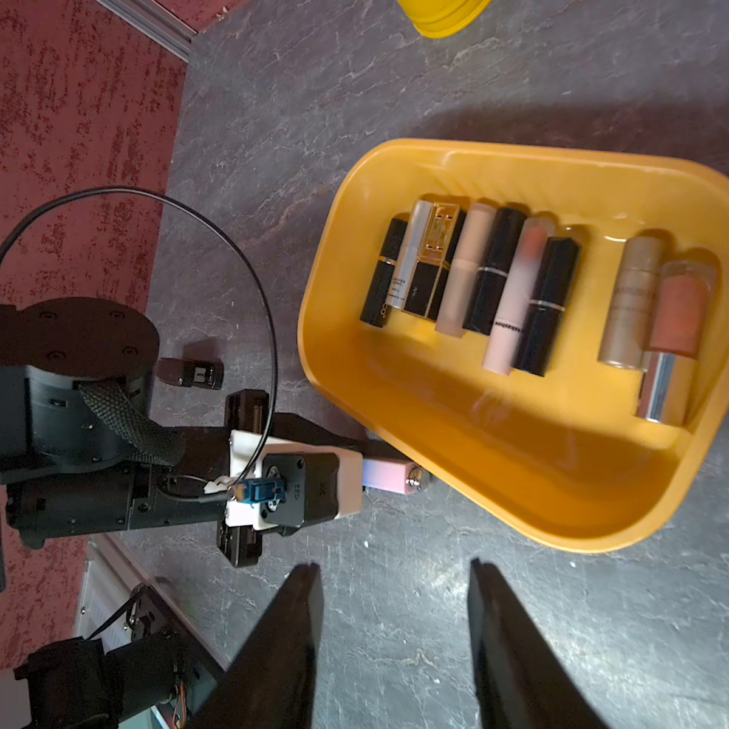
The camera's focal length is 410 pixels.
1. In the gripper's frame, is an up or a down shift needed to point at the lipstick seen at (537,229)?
up
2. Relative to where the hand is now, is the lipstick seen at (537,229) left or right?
right
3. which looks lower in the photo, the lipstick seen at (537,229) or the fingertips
the fingertips
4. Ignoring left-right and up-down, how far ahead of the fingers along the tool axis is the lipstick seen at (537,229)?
~7.7 in
